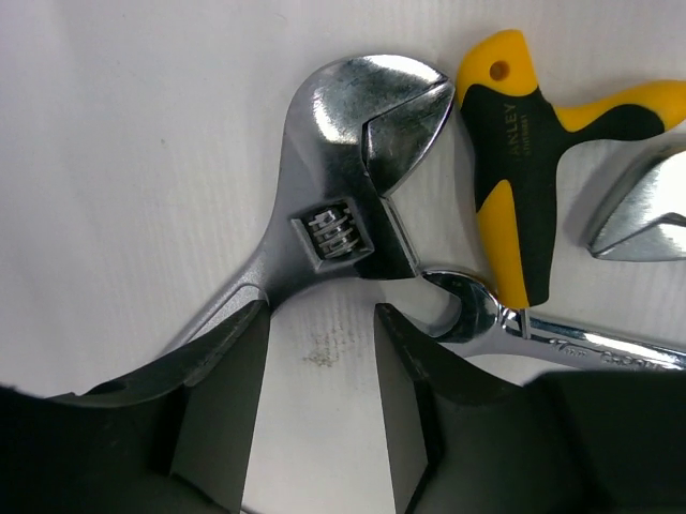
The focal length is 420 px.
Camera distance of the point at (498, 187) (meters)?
Roughly 0.112 meters.
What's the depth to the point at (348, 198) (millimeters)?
Estimated at 126 millimeters.
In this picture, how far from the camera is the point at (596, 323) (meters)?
Roughly 0.134 meters from the viewpoint.
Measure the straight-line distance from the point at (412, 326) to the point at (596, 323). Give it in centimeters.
The distance is about 6.6 centimeters.
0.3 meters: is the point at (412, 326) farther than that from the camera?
Nope
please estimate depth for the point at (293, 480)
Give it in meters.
Depth: 0.187 meters.
